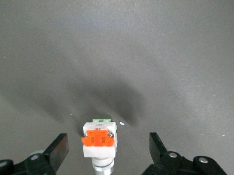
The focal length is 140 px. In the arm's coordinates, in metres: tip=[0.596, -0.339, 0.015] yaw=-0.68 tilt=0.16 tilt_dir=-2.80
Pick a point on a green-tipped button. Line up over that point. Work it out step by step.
Green-tipped button: pixel (99, 140)
Going straight down, the gripper lands at: (109, 142)
Gap right in the picture: about -0.008 m
Gap up in the picture: about 0.009 m
Picture right, in the arm's axes = (cos(yaw), sin(yaw)) = (cos(-0.68), sin(-0.68)) = (0.778, -0.629)
Picture up, in the arm's axes = (-sin(yaw), cos(yaw)) = (0.629, 0.778)
Move = gap right * picture right + gap up * picture up = -0.008 * (0.778, -0.629) + 0.009 * (0.629, 0.778) = (-0.001, 0.012) m
Target = tip + move = (0.596, -0.339) + (-0.001, 0.012) = (0.595, -0.327) m
Length of the move = sqrt((-0.001)^2 + 0.012^2) = 0.012 m
Lined up before moving (within 0.02 m)? 0.012 < 0.02, so yes
